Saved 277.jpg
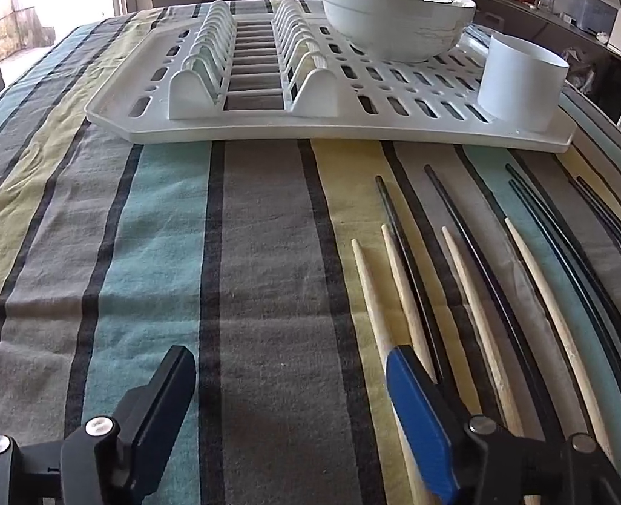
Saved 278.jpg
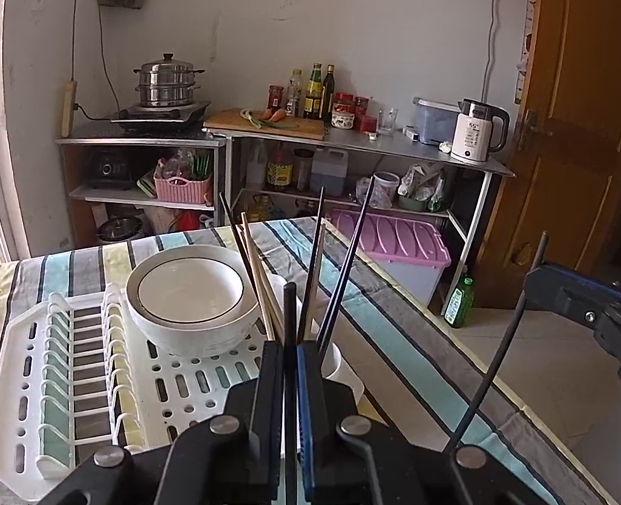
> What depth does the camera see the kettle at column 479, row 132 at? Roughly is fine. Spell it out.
one hundred twenty-four centimetres
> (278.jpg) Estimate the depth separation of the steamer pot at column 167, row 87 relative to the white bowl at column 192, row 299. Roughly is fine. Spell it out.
ninety centimetres
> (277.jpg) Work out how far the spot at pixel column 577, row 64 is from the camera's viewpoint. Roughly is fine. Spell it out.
one hundred twelve centimetres
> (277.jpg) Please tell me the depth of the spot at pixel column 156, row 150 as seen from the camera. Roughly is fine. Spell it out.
twenty-one centimetres
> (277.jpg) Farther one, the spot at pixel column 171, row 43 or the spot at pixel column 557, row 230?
the spot at pixel column 171, row 43
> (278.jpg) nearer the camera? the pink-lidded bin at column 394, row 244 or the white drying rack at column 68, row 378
the white drying rack
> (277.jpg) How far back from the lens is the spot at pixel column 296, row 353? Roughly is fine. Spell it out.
thirteen centimetres
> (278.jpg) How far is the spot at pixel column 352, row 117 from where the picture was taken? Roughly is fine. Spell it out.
one hundred fifty-two centimetres
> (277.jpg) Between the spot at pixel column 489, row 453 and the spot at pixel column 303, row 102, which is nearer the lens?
the spot at pixel column 489, row 453
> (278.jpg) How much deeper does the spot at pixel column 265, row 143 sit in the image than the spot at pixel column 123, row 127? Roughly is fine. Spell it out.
thirty-one centimetres
